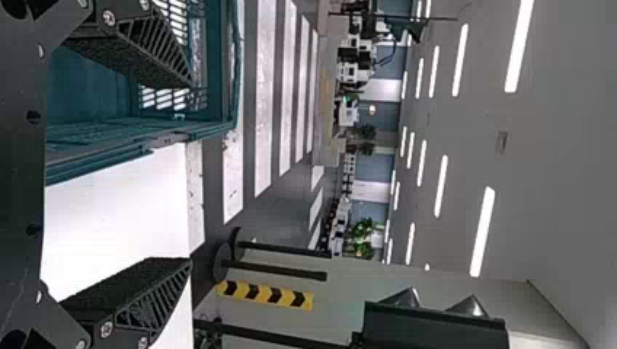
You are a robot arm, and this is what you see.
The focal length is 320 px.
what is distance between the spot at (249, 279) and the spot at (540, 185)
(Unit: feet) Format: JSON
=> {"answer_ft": 8.9}
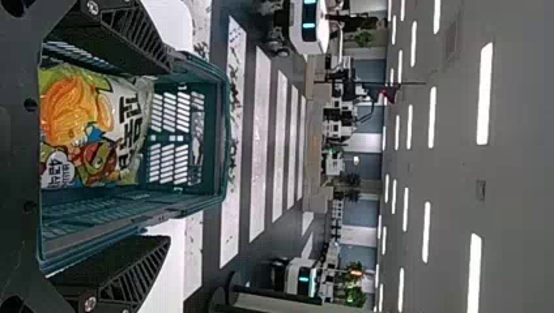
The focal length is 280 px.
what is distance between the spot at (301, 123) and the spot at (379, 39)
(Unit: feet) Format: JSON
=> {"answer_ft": 29.9}
